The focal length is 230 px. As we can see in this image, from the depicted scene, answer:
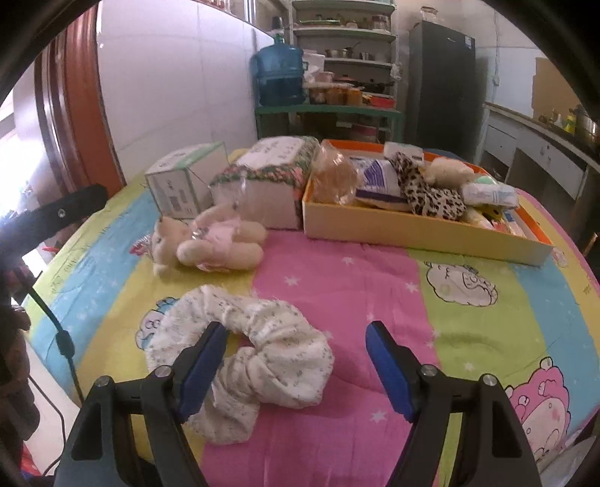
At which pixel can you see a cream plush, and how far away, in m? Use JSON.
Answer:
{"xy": [448, 171], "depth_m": 0.193}

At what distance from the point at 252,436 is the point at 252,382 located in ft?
0.109

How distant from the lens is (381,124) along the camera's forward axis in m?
1.859

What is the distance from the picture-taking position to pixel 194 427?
8.2 cm

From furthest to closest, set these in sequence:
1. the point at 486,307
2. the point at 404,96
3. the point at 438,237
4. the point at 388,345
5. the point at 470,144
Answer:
the point at 404,96
the point at 470,144
the point at 438,237
the point at 486,307
the point at 388,345

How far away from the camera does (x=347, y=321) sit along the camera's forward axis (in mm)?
141

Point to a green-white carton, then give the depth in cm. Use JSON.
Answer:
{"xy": [183, 179], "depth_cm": 20.6}

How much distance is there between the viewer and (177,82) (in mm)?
460

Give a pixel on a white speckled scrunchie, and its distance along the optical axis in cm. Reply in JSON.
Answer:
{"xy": [259, 356], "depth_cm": 10.4}

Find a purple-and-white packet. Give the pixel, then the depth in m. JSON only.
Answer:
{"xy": [375, 175], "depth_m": 0.216}

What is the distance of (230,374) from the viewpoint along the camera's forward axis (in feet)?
0.312

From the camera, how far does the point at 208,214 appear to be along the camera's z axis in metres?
0.190

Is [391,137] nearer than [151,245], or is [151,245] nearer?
[151,245]

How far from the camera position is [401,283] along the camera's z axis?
159 millimetres

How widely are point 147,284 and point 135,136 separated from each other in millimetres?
460

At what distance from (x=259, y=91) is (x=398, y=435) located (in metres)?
1.441

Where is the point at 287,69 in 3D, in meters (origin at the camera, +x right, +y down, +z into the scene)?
(-0.050, -1.049, 0.929)

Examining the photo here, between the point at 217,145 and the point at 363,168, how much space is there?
18.0 centimetres

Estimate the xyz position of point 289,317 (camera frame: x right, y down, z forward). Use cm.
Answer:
(-0.4, 3.1, 12.5)

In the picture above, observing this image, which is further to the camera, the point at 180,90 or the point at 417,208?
the point at 180,90

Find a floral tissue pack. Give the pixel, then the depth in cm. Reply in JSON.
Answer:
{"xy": [262, 179], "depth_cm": 18.3}

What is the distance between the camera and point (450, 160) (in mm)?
198
